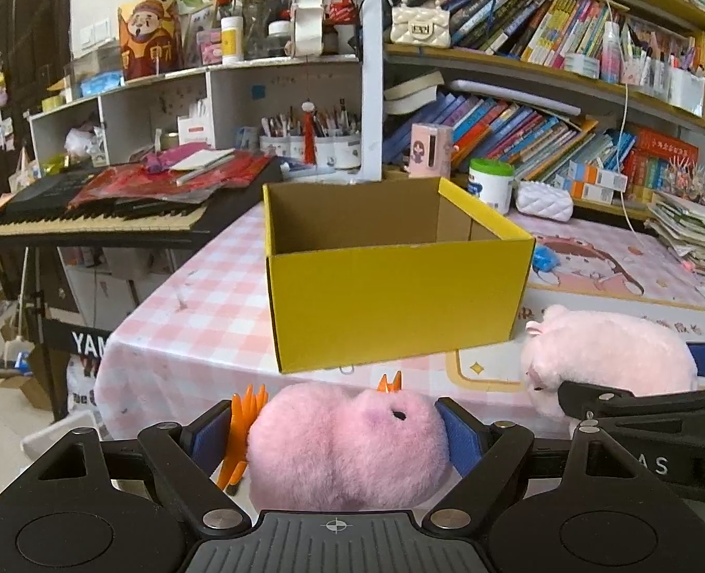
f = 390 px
Query: Between the surface at [292, 112] and the pink checked tablecloth at [212, 306], what's the distance, in inches? Just the number.
Result: 31.8
Query: How far off is the surface at [606, 416] from the open yellow cardboard box at [400, 290], in inches? Just the number.
Result: 8.4
Query: Of the two, the pink checked tablecloth at [212, 306] and the surface at [247, 63], which one is farther back?
Result: surface at [247, 63]
Query: In this picture, how far from the camera is the open yellow cardboard box at [400, 290], in inches? Just the number.
Result: 12.6
Query: Can you tell how far the surface at [463, 51] is from the camera, in inches? Just the number.
Result: 26.7
Query: Out of the surface at [88, 404] and the surface at [427, 315], which is closer in?
Result: surface at [427, 315]
Query: Compute the depth of the surface at [606, 416] in camera coordinates. (in inches) Just the number.
Result: 4.8
Query: The surface at [292, 112] is how far from the camera, in inches? Just the number.
Result: 41.1
